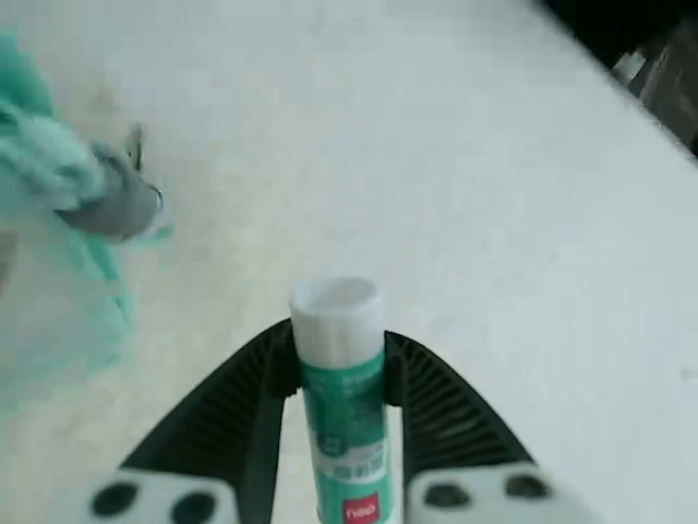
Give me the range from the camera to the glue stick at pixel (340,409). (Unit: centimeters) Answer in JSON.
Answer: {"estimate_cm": 12}
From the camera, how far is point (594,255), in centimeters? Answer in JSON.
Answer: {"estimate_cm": 36}
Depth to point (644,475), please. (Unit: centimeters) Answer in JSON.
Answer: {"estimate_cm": 34}
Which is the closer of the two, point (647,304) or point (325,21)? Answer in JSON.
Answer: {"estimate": "point (325,21)"}
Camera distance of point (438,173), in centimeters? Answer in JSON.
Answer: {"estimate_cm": 32}
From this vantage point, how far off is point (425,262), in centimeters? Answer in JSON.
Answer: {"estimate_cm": 31}
